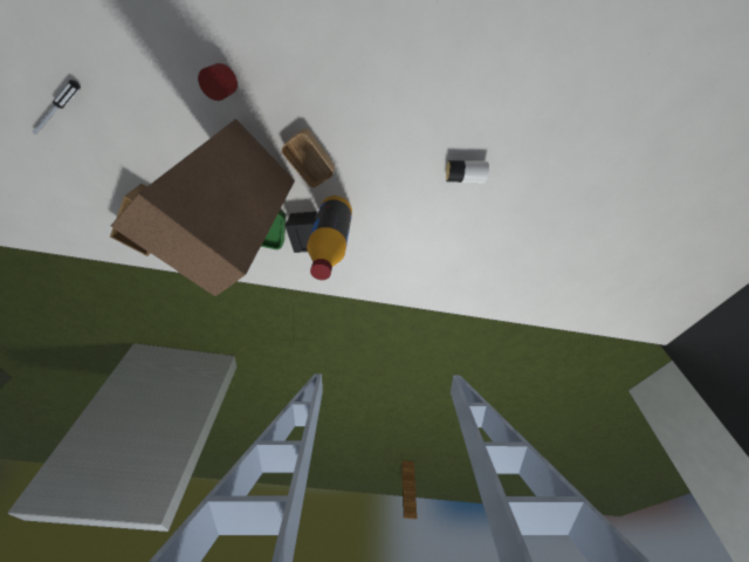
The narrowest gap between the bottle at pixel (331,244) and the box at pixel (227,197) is 57 millimetres.
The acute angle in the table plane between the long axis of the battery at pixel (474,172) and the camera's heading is 89 degrees.
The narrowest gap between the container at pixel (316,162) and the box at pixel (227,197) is 24 millimetres.
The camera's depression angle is 48 degrees.
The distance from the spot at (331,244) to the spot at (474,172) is 248 millimetres.
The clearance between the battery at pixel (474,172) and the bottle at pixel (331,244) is 170 millimetres.
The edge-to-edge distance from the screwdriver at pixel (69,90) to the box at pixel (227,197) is 182 millimetres.
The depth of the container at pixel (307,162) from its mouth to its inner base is 23 millimetres.
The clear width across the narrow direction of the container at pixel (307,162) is 47 millimetres.
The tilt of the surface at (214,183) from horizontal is 90 degrees.
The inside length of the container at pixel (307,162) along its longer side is 75 millimetres.
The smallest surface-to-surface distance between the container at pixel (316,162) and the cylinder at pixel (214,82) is 92 millimetres.
